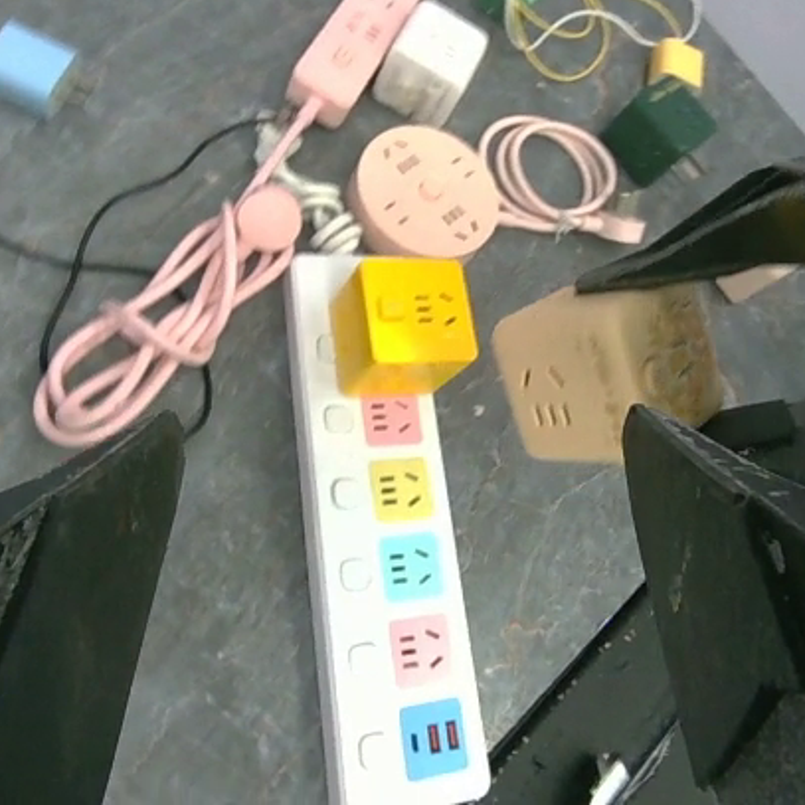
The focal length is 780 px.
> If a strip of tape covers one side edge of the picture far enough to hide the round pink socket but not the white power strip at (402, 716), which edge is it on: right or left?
left
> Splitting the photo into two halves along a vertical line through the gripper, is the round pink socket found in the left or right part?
left
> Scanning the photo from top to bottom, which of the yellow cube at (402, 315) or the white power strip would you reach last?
the white power strip
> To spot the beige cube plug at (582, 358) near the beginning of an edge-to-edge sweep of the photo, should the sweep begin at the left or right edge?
right
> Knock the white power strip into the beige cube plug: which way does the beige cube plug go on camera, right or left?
right
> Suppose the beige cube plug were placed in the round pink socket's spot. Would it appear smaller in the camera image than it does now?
yes
